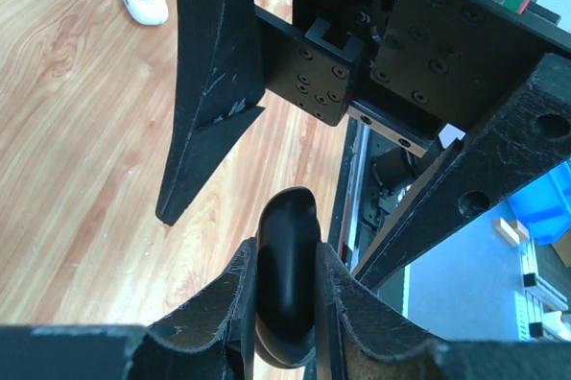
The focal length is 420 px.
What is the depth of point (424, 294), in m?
0.64
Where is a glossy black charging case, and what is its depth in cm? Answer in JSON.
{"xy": [289, 254], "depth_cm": 14.3}
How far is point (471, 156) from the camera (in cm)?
11.5
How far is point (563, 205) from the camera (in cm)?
88.1
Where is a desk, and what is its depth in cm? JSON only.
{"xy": [22, 140], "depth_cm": 35.4}
